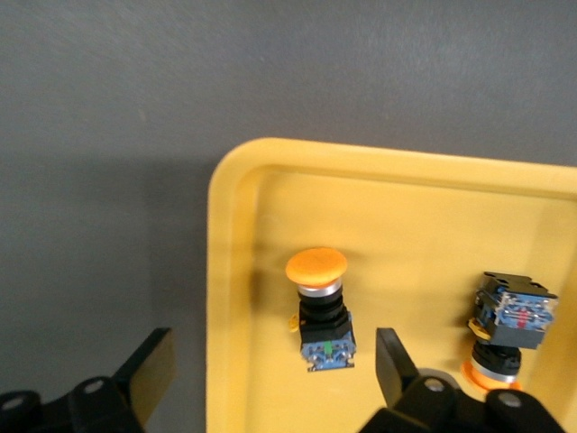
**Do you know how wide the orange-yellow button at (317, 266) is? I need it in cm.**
3.8 cm.

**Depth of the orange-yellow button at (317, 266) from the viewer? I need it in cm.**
21.5 cm.

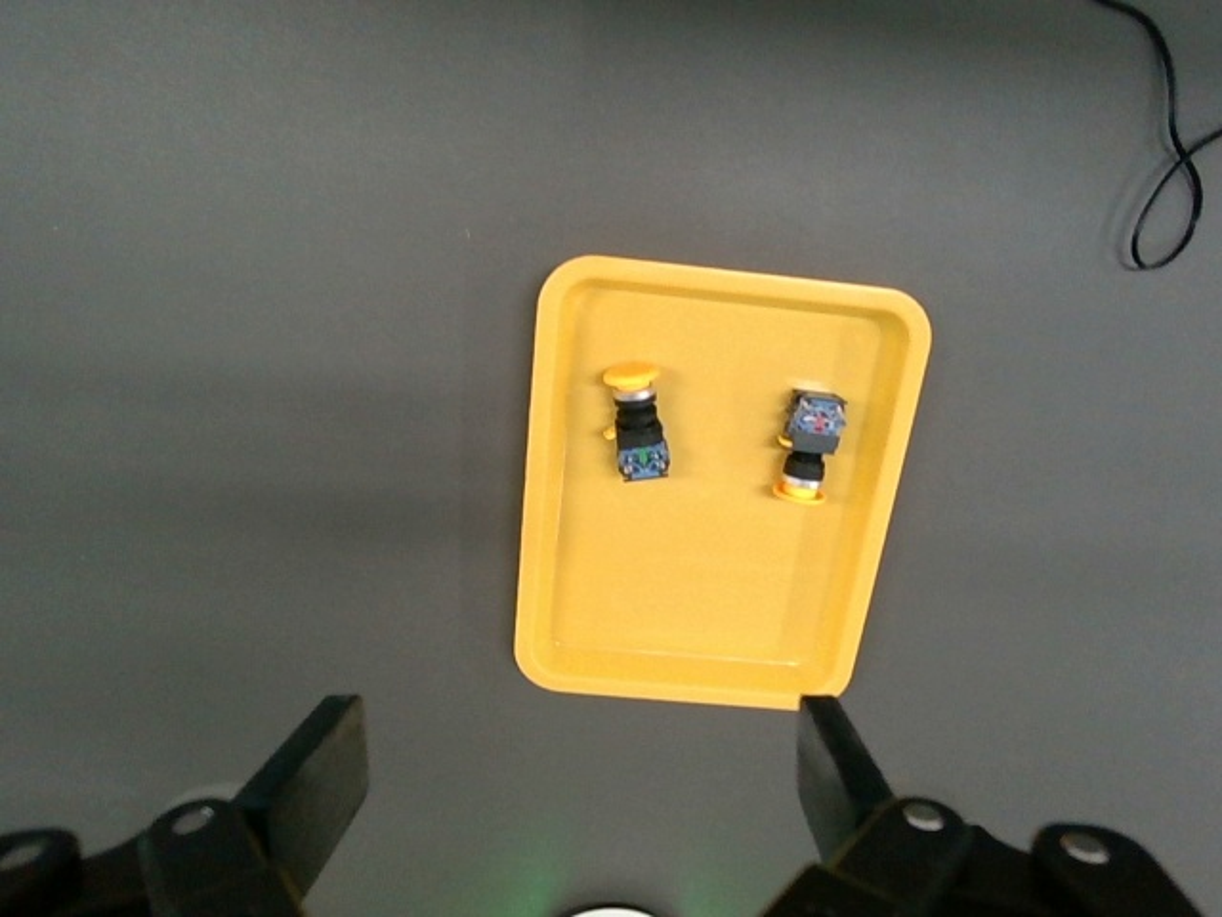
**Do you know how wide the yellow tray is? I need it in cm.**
26.5 cm.

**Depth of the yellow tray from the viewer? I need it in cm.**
58.4 cm.

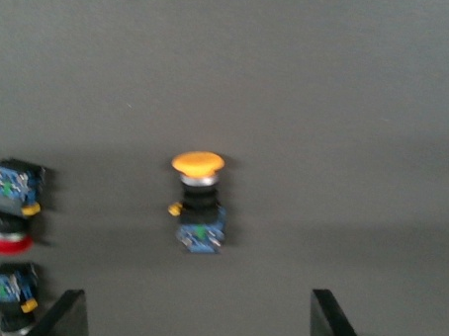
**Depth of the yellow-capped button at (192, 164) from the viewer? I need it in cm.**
30.0 cm.

